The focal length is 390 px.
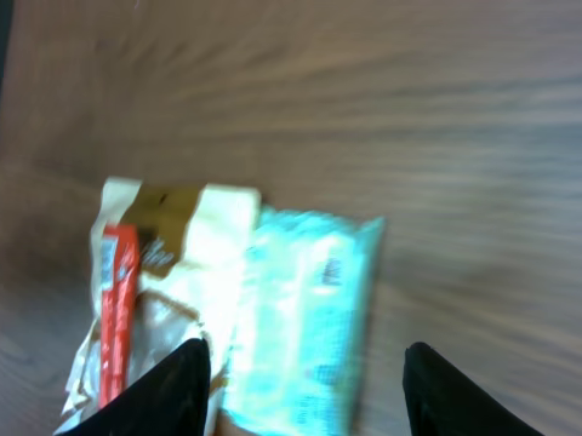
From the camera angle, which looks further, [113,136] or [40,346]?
[40,346]

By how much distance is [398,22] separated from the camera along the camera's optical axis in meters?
0.21

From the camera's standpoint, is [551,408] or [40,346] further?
[40,346]

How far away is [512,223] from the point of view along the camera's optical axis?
18.1cm

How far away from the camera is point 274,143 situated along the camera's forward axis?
0.24 metres

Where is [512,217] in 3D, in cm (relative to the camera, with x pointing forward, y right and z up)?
(18.1, 10.5, 0.0)

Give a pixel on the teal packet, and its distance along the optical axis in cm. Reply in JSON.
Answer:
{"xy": [303, 308], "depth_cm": 21.2}

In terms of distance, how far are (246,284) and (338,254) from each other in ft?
0.19

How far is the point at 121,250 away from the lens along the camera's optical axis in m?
0.25

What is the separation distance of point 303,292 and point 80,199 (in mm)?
224

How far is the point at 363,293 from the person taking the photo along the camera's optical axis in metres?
0.21

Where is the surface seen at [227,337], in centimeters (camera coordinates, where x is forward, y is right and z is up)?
(23.5, -3.7, -7.1)

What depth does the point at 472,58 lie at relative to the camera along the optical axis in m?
0.19

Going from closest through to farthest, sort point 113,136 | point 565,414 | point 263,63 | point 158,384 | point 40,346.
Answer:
1. point 158,384
2. point 565,414
3. point 263,63
4. point 113,136
5. point 40,346

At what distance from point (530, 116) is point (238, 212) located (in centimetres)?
16.2

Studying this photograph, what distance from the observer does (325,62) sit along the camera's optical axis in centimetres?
23.1

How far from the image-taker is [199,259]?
0.24 meters

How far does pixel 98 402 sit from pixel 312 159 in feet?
0.69
